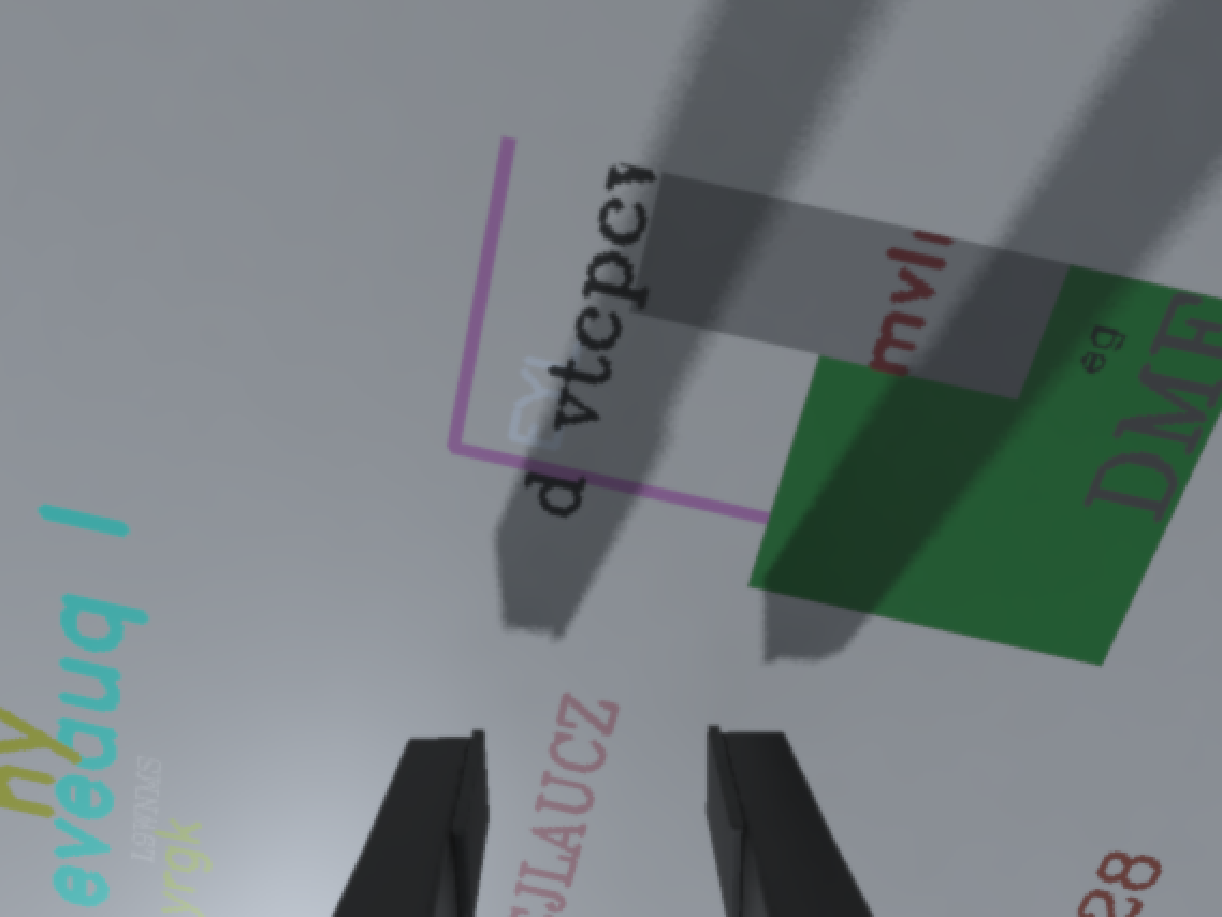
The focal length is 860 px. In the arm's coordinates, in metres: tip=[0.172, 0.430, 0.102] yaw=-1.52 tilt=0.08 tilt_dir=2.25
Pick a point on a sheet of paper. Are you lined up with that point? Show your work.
Sheet of paper: pixel (580, 387)
Where the gripper would land: (600, 715)
Offset right in the picture ≈ -0.002 m
Offset up in the picture ≈ 0.042 m
Picture right, in the arm's axes = (cos(yaw), sin(yaw)) = (cos(-1.52), sin(-1.52)) = (0.051, -0.999)
Picture up, in the arm's axes = (-sin(yaw), cos(yaw)) = (0.999, 0.051)
Move = offset right × picture right + offset up × picture up = -0.002 × (0.051, -0.999) + 0.042 × (0.999, 0.051) = (0.042, 0.004) m
New position = tip + move = (0.172, 0.430) + (0.042, 0.004) = (0.214, 0.434) m
Length of the move = √(0.042² + 0.004²) = 0.042 m
Lined up (within 0.02 m)? 0.042 ≥ 0.02, so no
